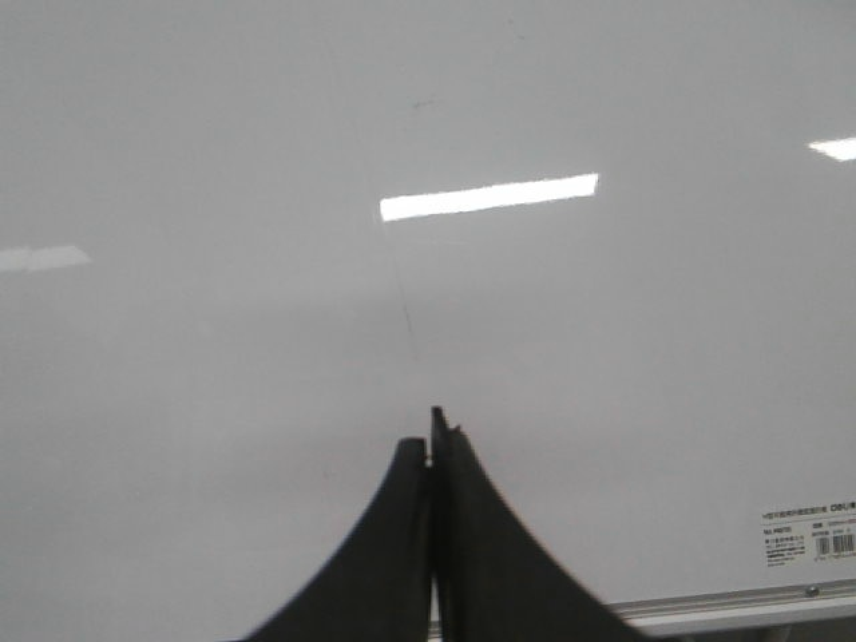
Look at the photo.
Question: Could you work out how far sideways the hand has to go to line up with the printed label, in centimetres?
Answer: Laterally, the printed label lies away from the gripper tips by 17.9 cm right.

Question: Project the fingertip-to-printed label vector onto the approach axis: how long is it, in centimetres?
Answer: Projected onto the approach axis, the distance from the fingertips to the printed label comes to 15.9 cm.

